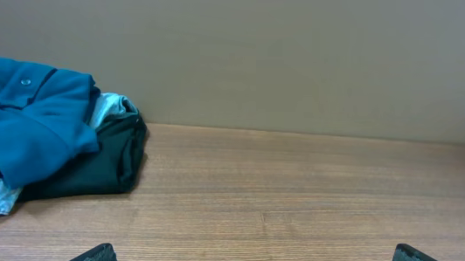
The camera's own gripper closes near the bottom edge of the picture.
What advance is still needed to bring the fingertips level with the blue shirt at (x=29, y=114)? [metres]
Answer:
0.288m
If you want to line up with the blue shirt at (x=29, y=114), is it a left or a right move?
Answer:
left
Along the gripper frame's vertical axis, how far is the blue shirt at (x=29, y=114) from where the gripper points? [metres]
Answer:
down 0.040m
